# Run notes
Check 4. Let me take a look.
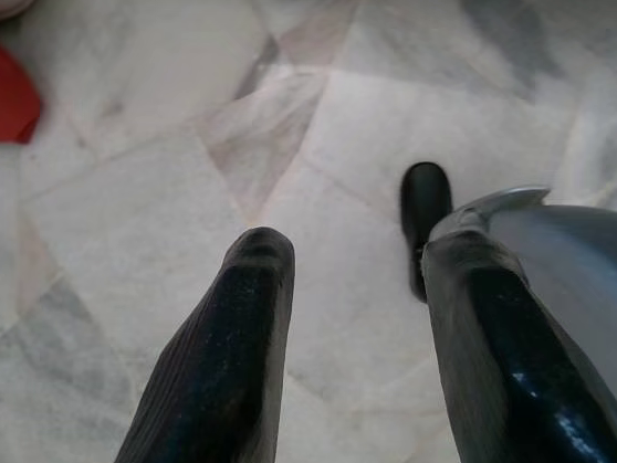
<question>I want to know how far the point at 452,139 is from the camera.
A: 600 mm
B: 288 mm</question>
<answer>A: 600 mm</answer>
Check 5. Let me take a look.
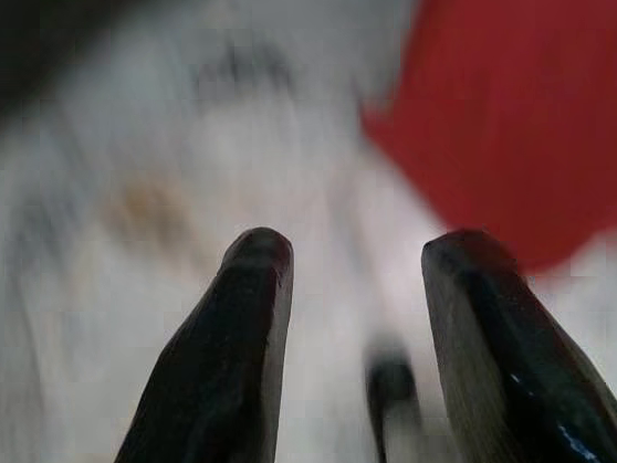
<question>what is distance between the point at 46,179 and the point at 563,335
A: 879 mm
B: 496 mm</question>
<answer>A: 879 mm</answer>
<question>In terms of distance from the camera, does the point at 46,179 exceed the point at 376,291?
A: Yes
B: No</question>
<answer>A: Yes</answer>
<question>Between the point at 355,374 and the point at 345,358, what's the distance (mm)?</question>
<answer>24 mm</answer>
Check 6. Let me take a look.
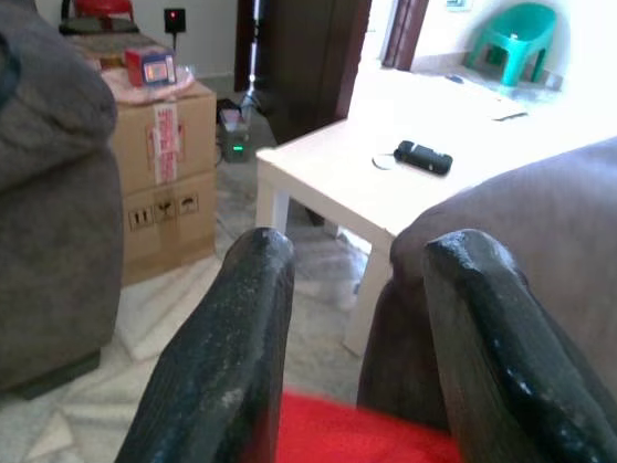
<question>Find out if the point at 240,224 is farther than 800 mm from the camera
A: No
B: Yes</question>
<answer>B: Yes</answer>
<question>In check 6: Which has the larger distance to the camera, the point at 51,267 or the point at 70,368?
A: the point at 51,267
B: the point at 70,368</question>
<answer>B: the point at 70,368</answer>
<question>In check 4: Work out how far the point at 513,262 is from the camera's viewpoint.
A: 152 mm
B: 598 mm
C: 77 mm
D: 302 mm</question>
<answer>C: 77 mm</answer>
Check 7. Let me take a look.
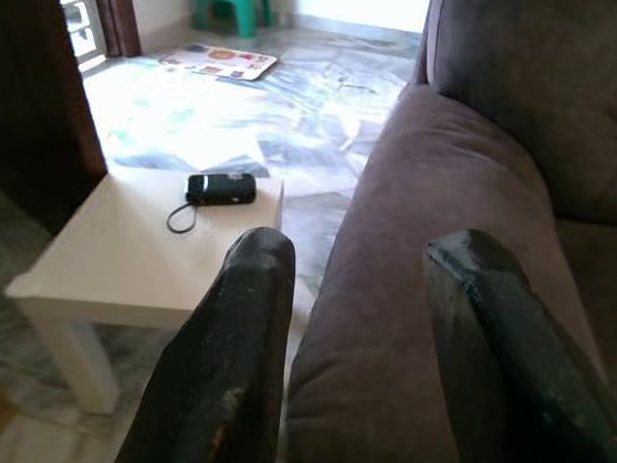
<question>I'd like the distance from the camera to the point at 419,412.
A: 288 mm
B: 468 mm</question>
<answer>A: 288 mm</answer>
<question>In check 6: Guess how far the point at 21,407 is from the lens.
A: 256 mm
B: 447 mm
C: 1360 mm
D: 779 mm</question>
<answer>D: 779 mm</answer>
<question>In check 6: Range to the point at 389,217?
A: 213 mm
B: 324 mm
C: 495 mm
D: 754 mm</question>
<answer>D: 754 mm</answer>
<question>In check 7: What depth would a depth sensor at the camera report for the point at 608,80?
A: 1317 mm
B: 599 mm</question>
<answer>B: 599 mm</answer>
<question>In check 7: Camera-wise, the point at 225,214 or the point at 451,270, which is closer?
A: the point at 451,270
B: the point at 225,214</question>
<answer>A: the point at 451,270</answer>
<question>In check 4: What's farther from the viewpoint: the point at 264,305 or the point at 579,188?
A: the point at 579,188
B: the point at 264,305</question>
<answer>A: the point at 579,188</answer>
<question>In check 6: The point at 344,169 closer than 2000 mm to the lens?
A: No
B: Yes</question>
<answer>B: Yes</answer>
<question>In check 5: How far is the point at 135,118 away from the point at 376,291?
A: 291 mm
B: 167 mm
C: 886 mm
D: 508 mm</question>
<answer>D: 508 mm</answer>
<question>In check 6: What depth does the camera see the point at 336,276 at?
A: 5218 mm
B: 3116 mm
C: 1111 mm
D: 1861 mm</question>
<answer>C: 1111 mm</answer>
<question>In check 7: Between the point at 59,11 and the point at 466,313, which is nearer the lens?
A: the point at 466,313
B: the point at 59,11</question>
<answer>A: the point at 466,313</answer>
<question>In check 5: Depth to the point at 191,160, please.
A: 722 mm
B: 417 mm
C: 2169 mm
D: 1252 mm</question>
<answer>A: 722 mm</answer>
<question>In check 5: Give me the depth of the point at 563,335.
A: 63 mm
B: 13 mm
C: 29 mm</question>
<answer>A: 63 mm</answer>
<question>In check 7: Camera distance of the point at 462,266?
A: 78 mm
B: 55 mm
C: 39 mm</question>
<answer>A: 78 mm</answer>
